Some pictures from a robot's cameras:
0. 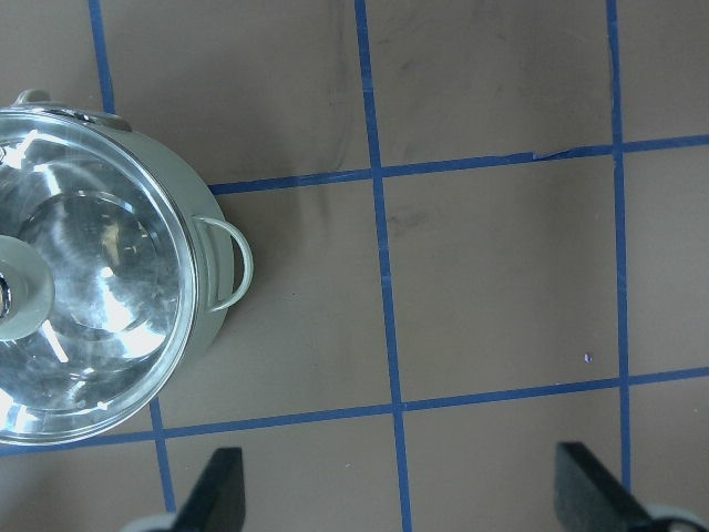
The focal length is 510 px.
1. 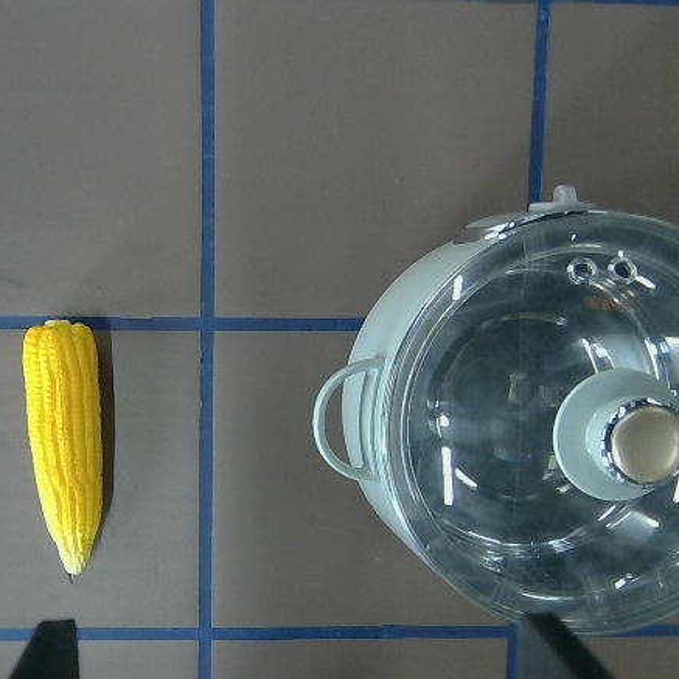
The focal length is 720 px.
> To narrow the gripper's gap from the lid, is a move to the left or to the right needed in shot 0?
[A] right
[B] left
B
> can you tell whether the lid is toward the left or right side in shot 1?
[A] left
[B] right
B
